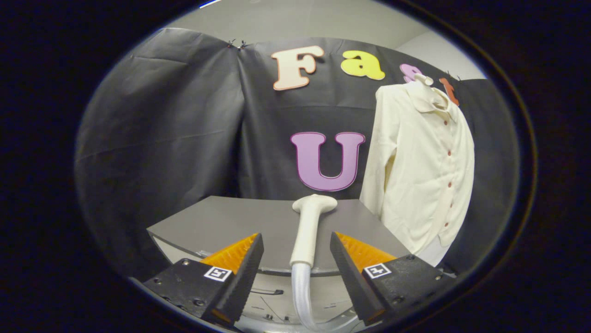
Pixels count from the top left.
deeper object, the surface at <248, 112> vs the grey table located at <222, 222>: the surface at <248, 112>
the cream shirt located at <425, 171> depth: 26.8 cm
Euclidean distance the cream shirt located at <425, 171> to the grey table located at <222, 222>: 49.5 cm
true distance the surface at <377, 120> to the surface at <350, 172>: 35.4 cm
shallower of the surface at <350, 172> and the surface at <402, 132>: the surface at <402, 132>
the surface at <382, 203>–the surface at <248, 112> distance: 63.3 cm
